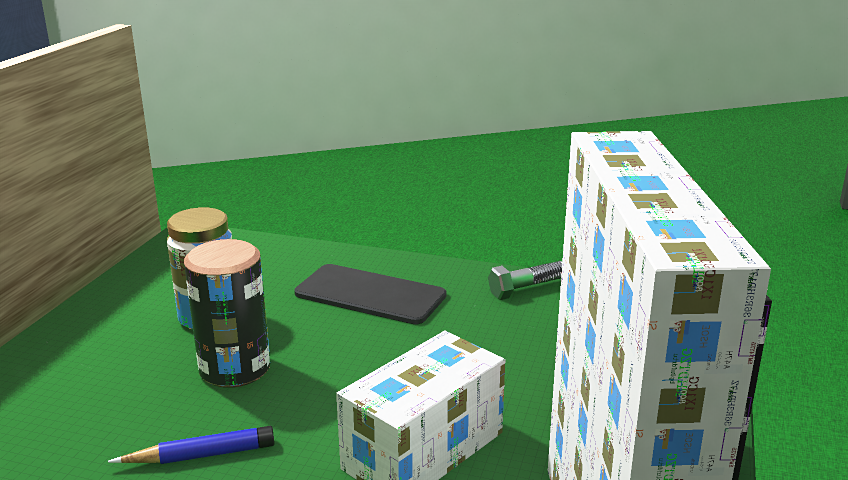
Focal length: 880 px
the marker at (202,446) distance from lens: 0.70 m.
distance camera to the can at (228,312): 0.76 m.
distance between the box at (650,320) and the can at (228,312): 0.45 m.
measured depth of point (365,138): 3.32 m.
